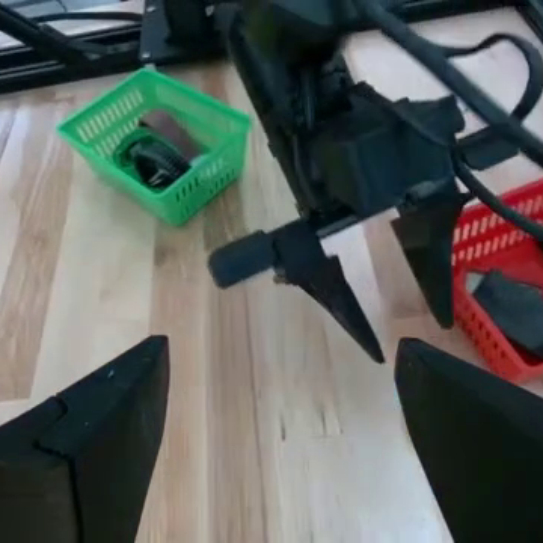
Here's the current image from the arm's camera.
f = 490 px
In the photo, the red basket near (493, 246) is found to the right of the gripper.
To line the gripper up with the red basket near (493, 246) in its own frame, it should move 17.6 centimeters right and 5.1 centimeters down.
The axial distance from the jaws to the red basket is 24.4 centimeters.
